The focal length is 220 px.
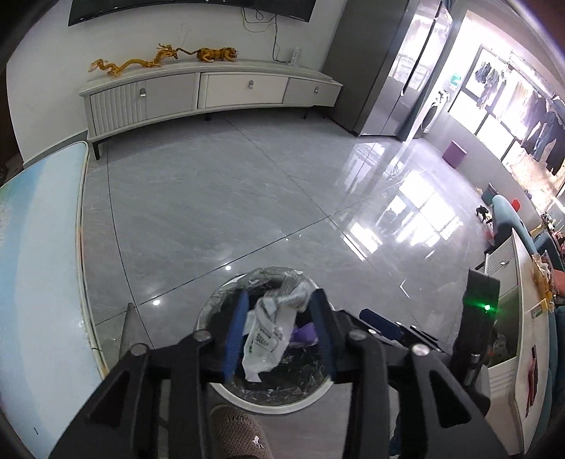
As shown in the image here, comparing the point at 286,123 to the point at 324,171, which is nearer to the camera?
the point at 324,171

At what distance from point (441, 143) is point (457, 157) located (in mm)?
481

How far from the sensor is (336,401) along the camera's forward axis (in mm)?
470

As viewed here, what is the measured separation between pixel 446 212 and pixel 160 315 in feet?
6.353

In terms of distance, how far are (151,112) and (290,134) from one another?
890 mm

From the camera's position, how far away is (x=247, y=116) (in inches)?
55.13

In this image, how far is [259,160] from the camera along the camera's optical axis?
1071 mm

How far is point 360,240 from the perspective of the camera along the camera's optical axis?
0.901 metres

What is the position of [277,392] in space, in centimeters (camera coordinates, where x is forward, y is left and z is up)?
(27.0, 0.8, -25.5)

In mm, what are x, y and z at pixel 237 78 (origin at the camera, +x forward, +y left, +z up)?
(1017, 255, 880)

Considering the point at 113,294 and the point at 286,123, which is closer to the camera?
the point at 113,294

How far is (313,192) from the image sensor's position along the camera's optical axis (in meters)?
1.018

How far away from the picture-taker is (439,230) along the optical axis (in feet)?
3.905

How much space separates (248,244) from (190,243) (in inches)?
7.87

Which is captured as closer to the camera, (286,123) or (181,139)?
(181,139)

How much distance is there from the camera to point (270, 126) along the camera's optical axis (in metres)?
1.371

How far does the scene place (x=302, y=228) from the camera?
849 millimetres
